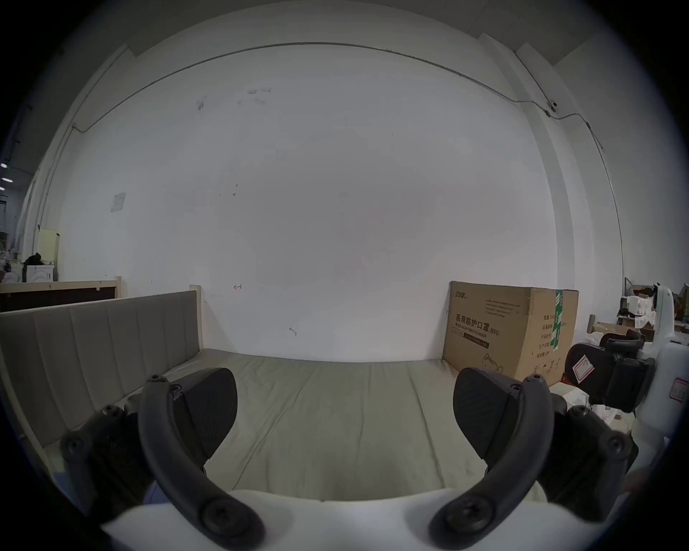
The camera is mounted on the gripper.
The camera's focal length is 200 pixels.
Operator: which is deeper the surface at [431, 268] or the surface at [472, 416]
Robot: surface at [431, 268]
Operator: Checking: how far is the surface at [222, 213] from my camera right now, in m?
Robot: 1.038
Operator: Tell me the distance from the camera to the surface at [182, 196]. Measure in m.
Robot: 1.007
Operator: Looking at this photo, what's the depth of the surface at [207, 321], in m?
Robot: 1.038
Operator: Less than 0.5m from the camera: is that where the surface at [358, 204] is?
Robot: Nope
